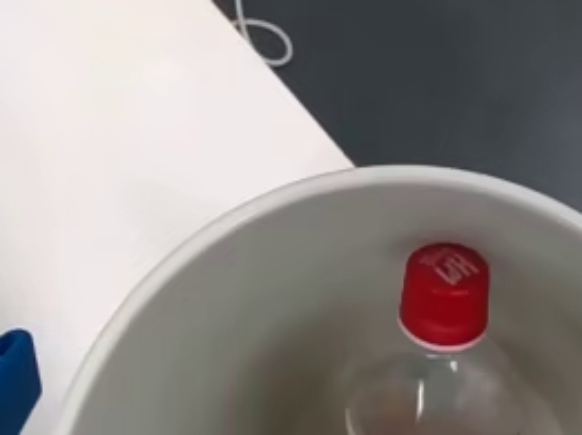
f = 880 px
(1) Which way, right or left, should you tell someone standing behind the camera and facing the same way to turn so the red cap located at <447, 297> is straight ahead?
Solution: Right
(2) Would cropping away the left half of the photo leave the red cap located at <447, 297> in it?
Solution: Yes
